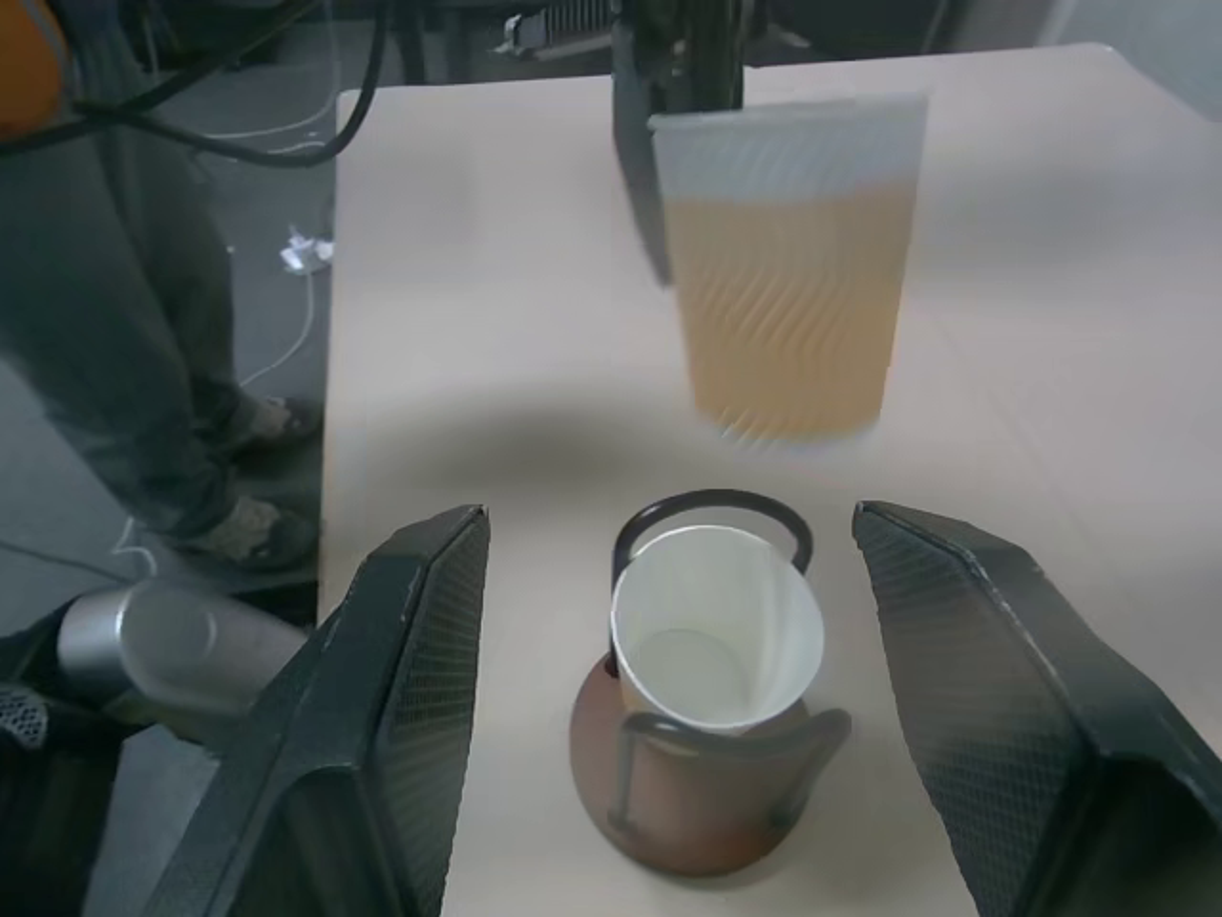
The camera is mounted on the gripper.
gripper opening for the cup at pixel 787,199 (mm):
56
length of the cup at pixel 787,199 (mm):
84
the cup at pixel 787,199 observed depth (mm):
168
